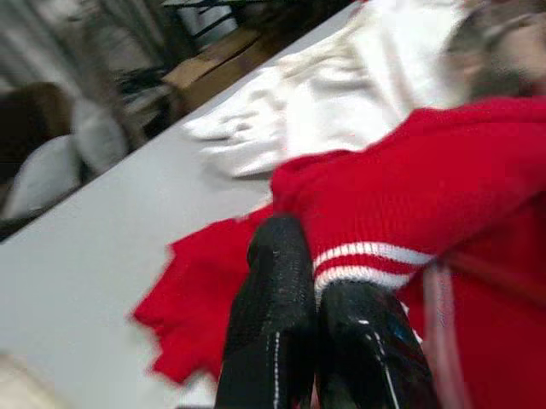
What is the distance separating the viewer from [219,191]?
1.461ft

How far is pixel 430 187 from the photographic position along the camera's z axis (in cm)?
8.1

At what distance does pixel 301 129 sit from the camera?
1.232ft

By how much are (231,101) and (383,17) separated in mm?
266

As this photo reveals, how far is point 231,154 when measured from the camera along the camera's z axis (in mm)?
439

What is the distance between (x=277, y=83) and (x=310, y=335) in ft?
1.763

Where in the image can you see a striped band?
[367, 256]

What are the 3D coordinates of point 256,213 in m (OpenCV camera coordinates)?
(-0.020, 0.007, 0.356)

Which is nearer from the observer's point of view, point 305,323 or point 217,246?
point 305,323

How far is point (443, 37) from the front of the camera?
313 millimetres

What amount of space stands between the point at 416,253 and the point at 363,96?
0.314 metres

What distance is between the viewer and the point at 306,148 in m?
0.351

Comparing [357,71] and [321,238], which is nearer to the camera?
[321,238]

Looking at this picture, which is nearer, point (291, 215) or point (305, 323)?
point (305, 323)

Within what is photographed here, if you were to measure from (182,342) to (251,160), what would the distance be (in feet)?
0.728

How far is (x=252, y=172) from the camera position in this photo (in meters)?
0.421

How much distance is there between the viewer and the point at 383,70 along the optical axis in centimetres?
34.1

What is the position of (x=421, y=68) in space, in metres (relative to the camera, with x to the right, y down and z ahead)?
(0.132, -0.126, 0.314)
